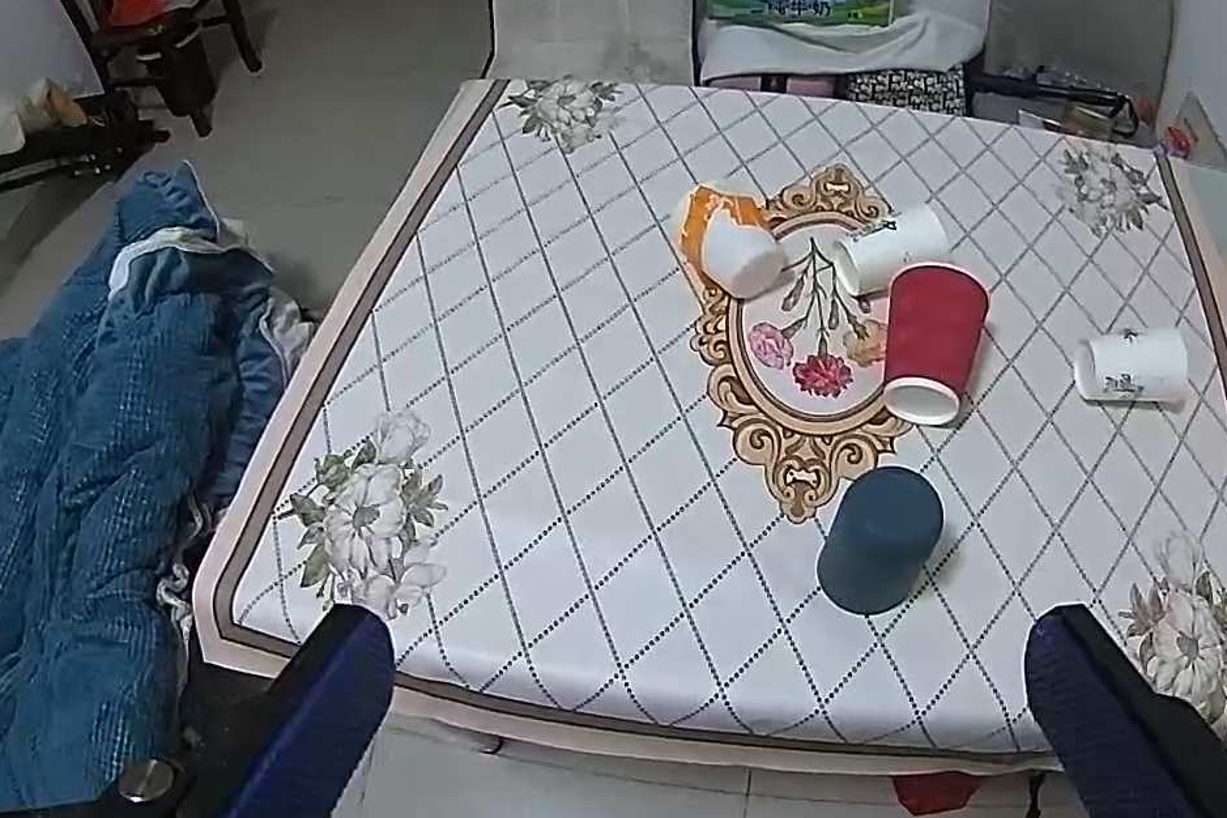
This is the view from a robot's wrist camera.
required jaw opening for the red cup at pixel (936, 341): 7 cm
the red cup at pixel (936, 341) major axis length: 13 cm
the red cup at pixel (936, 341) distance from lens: 61 cm
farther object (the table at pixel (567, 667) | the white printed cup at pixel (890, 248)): the white printed cup
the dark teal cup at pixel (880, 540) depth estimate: 47 cm
